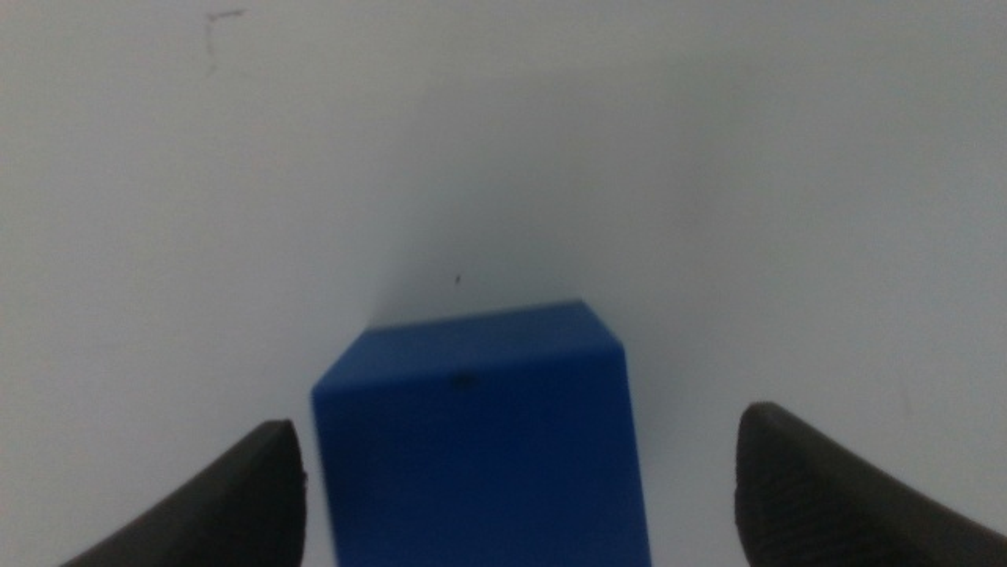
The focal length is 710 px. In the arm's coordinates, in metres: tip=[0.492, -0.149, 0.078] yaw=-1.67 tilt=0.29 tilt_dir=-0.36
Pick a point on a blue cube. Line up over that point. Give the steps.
Blue cube: pixel (479, 433)
Going straight down, the gripper lands at: (520, 448)
Gap right in the image ≈ -0.007 m
Gap up in the image ≈ 0.003 m
Image right, in the arm's axes = (cos(yaw), sin(yaw)) = (cos(-1.67), sin(-1.67)) = (-0.099, -0.995)
Image up, in the arm's axes = (-sin(yaw), cos(yaw)) = (0.995, -0.099)
Move = gap right · image right + gap up · image up = -0.007 · (-0.099, -0.995) + 0.003 · (0.995, -0.099) = (0.004, 0.007) m
Target = tip + move = (0.492, -0.149) + (0.004, 0.007) = (0.496, -0.142) m
Distance to move = √(0.004² + 0.007²) = 0.008 m
Lined up already (within 0.02 m)? 0.008 < 0.02, so yes
